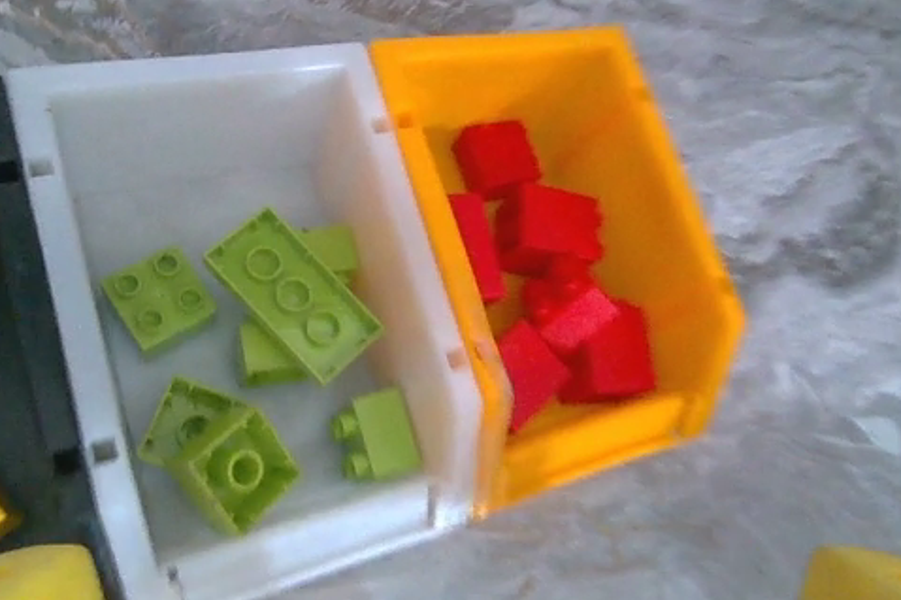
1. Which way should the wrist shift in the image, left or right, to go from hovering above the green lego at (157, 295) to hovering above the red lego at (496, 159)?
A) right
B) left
A
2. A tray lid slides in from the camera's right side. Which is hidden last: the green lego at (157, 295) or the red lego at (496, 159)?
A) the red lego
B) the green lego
B
